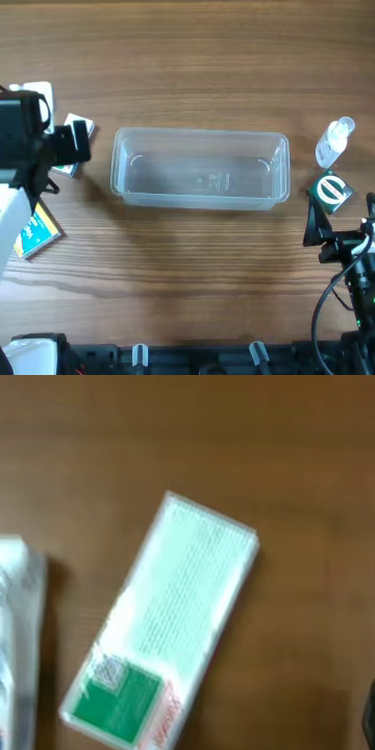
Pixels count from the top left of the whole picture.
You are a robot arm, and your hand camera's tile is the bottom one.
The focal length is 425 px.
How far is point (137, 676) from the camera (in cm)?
19.7
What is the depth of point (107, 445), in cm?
25.6
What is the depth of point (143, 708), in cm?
19.4
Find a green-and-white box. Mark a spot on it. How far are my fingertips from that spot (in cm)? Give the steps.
Where the fingertips would meet: at (161, 700), depth ≈ 9.5 cm
Green-and-white box: at (158, 625), depth ≈ 20.3 cm
Ahead = object depth - fingertip depth = 20.3 - 9.5 = 10.8 cm
Right of the fingertips ≈ -0.3 cm
Down from the fingertips ≈ 0.2 cm
Distance = sqrt(ahead^2 + right^2 + down^2) = sqrt(10.8^2 + (-0.3)^2 + 0.2^2) = 10.8 cm
